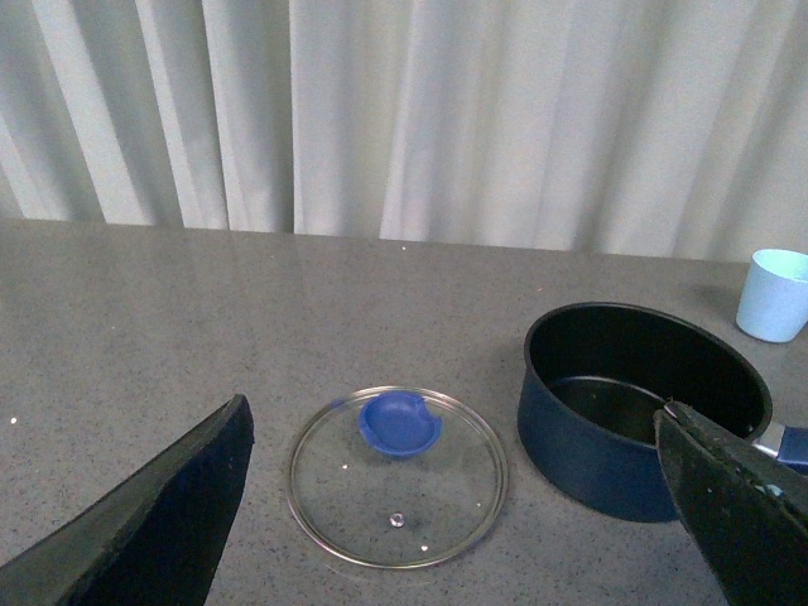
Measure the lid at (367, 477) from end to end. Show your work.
Actual span ≈ 16.5 cm
Endpoints: (287, 477), (506, 477)
Span in the image = 506 - 287 = 219 px
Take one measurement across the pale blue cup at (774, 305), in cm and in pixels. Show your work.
Actual span ≈ 10.4 cm
Endpoints: (767, 339), (787, 251)
Span in the image = √((787 - 767)² + (339 - 251)²) = 90 px
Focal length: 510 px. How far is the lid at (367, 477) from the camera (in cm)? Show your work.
Depth = focal length × actual span / span in the image = 510 × 16.5 / 219 = 38.4 cm
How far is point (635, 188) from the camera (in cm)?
66.7
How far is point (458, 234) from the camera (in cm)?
75.2
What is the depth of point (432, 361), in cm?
50.4
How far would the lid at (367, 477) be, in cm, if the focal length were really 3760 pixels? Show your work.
Depth = focal length × actual span / span in the image = 3760 × 16.5 / 219 = 283.3 cm
